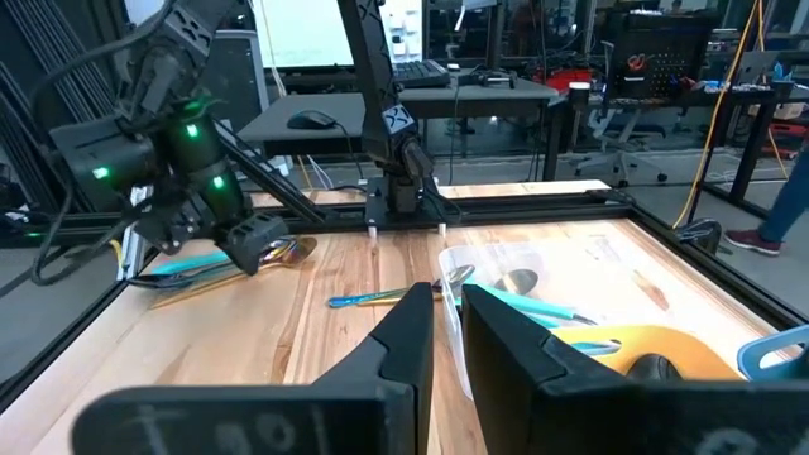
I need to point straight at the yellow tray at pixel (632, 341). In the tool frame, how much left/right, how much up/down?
Right by 0.156 meters, then down by 0.134 meters.
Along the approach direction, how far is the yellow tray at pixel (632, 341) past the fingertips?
Roughly 0.162 meters.
